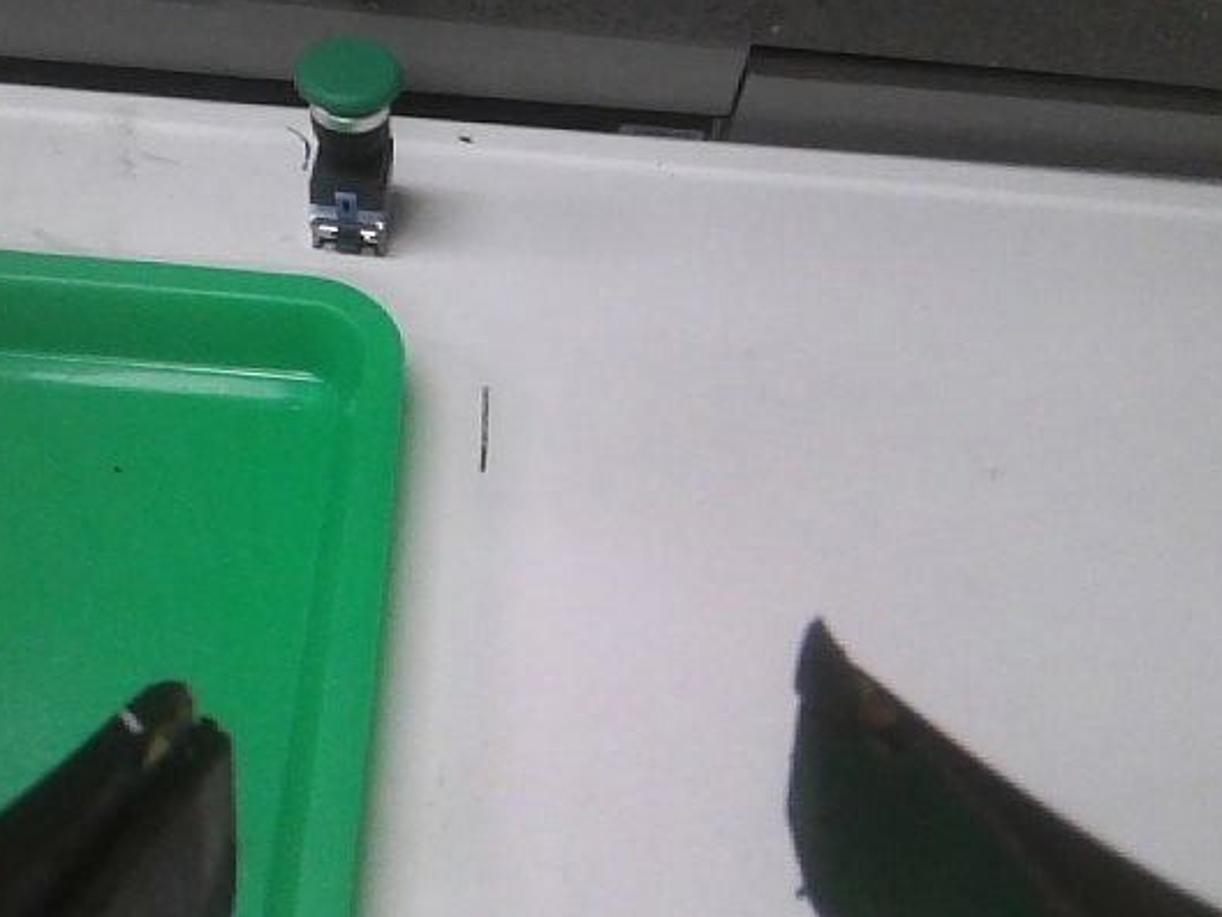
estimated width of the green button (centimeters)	3.6
